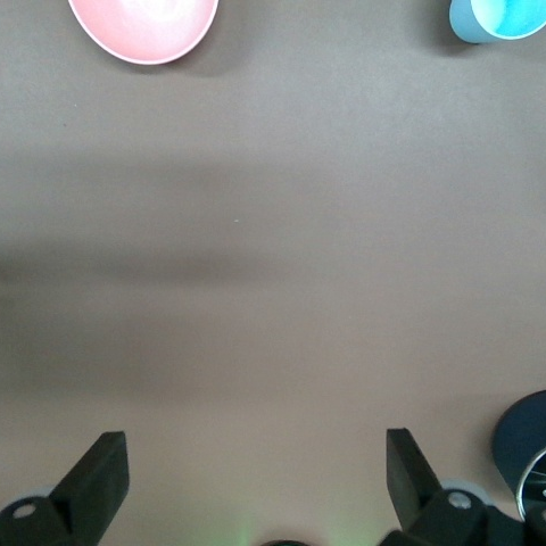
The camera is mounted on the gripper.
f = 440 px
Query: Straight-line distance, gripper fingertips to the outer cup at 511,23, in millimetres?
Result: 443 mm
